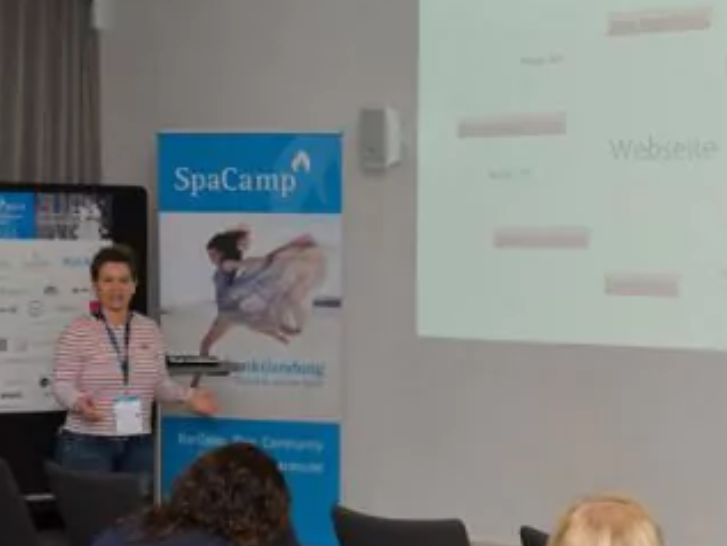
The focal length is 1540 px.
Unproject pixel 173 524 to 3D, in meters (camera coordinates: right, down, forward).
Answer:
(-0.42, 0.56, 3.51)

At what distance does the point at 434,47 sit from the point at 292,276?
1380 mm

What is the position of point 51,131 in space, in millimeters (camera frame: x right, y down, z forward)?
(-1669, -758, 8601)

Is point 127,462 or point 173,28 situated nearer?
point 127,462

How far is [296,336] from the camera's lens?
25.8ft

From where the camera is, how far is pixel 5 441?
7.73 m

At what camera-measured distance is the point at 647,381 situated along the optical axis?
266 inches

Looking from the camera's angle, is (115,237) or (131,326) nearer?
(131,326)

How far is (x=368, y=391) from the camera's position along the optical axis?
771 cm

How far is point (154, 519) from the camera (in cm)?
354

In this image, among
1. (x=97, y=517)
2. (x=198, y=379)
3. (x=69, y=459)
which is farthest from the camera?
(x=198, y=379)

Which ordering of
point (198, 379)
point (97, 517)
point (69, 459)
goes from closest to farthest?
point (97, 517)
point (69, 459)
point (198, 379)

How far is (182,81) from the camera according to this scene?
8.46m

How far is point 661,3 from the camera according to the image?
666cm

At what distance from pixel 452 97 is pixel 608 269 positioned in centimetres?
118

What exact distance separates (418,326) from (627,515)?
5.05m

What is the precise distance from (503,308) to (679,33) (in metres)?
1.54

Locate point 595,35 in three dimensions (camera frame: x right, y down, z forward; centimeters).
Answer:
(104, -106, 687)

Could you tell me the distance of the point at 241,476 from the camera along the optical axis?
353cm

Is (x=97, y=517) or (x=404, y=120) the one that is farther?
(x=404, y=120)

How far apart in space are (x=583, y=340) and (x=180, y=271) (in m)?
2.34

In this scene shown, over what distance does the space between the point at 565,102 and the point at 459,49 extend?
65 cm

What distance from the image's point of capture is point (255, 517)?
3507mm
